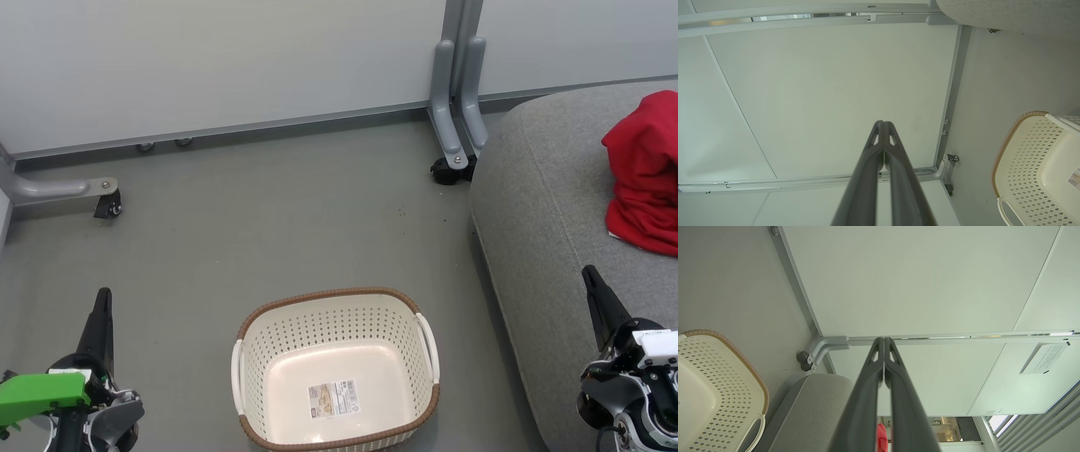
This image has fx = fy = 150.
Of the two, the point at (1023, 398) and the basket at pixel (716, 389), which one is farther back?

point at (1023, 398)

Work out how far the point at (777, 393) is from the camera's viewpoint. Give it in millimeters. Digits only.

663

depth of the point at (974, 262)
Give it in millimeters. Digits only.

660

